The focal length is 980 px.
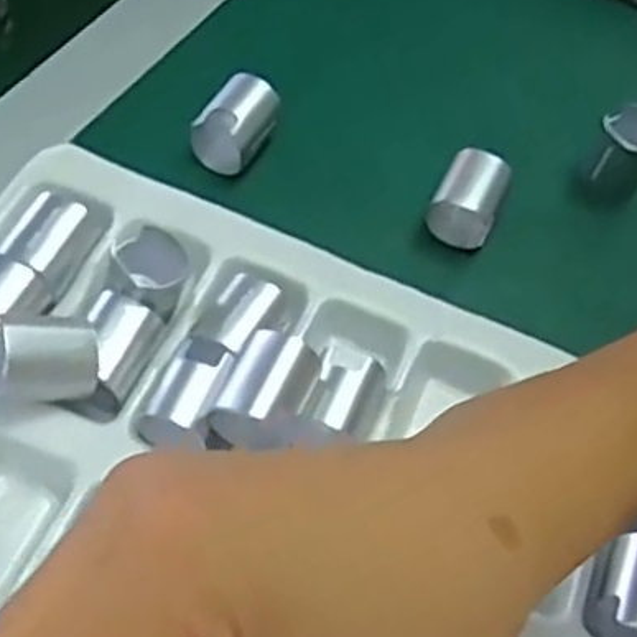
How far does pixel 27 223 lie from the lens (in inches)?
15.24

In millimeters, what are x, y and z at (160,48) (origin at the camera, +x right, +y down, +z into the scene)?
(-80, -136, 497)

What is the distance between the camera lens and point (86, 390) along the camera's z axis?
355 millimetres

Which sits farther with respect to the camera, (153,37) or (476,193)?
(153,37)

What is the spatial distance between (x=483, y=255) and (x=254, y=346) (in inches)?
5.40

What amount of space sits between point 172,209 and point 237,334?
0.078 meters

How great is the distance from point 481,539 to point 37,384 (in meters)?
0.191

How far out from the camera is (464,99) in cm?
51.4

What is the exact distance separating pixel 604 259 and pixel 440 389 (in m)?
0.114

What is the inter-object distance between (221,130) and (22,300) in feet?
0.402

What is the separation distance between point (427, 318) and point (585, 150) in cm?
15.9

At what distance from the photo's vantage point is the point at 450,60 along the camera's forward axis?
1.693 ft

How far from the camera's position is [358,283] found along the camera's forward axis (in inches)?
15.95

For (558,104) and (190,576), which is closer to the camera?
(190,576)

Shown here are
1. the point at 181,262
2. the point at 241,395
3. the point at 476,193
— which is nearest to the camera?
the point at 241,395

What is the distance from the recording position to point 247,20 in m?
0.508

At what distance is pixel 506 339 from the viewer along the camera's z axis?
40.3 centimetres

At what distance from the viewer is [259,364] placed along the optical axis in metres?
0.352

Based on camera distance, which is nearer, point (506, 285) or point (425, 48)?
point (506, 285)

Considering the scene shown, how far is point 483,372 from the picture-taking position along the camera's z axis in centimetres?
40.1

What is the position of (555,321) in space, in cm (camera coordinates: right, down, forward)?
(10.7, 0.2, 43.8)

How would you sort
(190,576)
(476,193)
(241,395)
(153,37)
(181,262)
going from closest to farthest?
(190,576) → (241,395) → (181,262) → (476,193) → (153,37)

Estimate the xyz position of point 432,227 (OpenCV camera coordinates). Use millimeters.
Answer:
(52, -41, 445)
